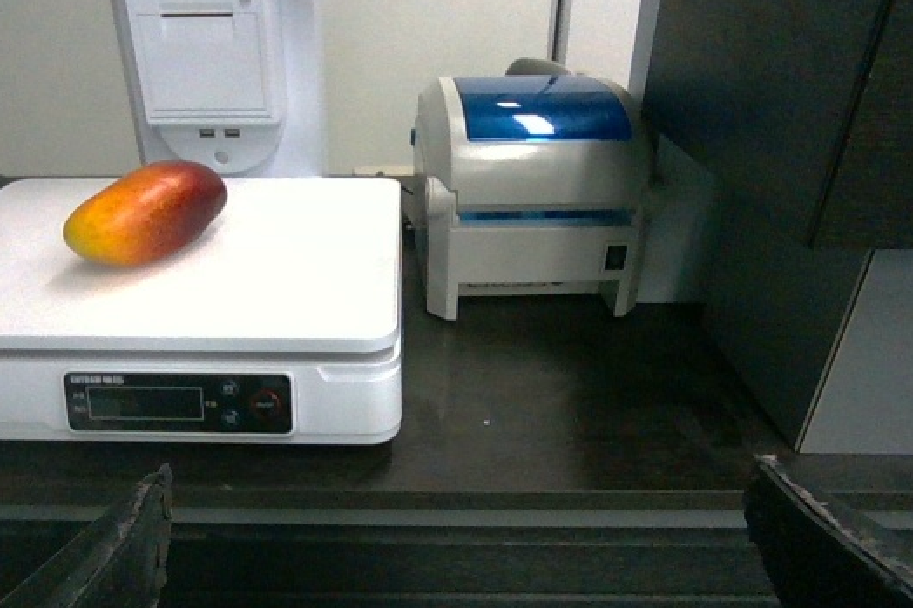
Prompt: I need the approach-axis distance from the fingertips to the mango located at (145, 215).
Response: Approximately 34.5 centimeters.

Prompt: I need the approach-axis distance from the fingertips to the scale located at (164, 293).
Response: Approximately 31.1 centimeters.

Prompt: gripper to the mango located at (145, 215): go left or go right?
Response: Left, that's it.

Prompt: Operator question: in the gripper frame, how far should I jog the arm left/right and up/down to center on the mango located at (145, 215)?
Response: Move 16.6 centimeters to the left and 8.7 centimeters down.

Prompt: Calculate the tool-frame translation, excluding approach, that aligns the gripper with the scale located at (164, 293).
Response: The sideways and vertical offset from the gripper's axis to the scale located at (164, 293) is 15.0 centimeters to the left and 12.6 centimeters down.

